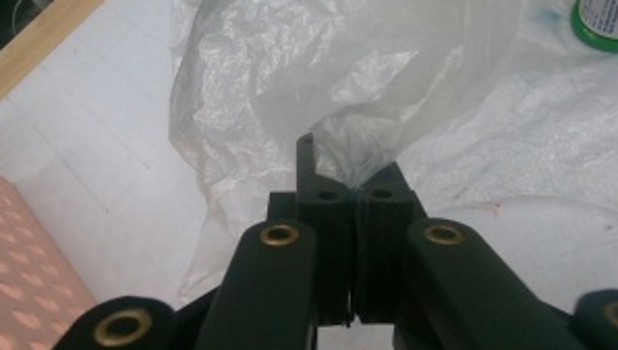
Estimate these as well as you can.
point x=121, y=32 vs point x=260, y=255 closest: point x=260, y=255
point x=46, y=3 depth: 1398 mm
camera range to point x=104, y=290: 204 mm
